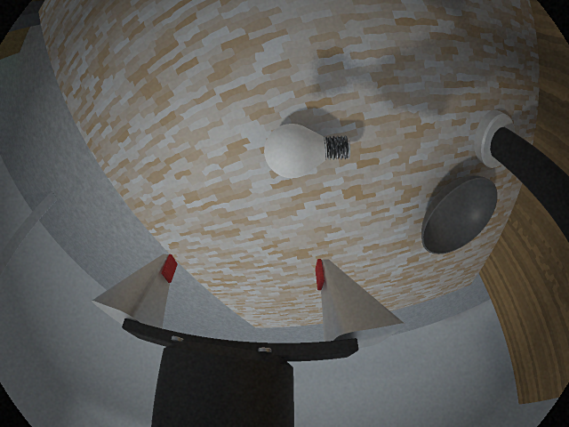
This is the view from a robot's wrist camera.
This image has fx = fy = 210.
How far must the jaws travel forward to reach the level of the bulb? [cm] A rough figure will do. 11 centimeters
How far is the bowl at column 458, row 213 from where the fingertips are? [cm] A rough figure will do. 38 centimeters
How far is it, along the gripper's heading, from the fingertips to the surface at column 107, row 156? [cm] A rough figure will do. 18 centimeters
